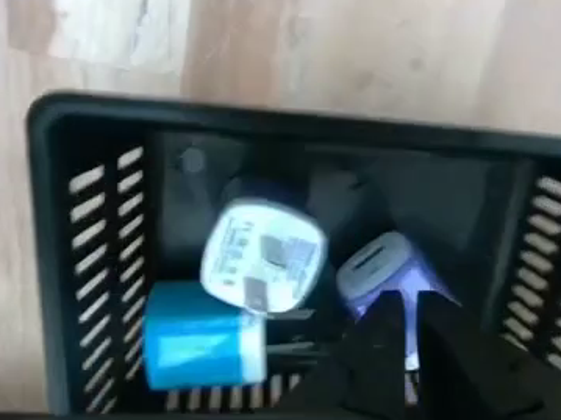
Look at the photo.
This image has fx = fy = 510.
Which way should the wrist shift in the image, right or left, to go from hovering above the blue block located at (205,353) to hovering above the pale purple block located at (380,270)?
right
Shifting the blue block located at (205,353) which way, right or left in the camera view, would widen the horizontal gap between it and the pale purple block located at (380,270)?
left
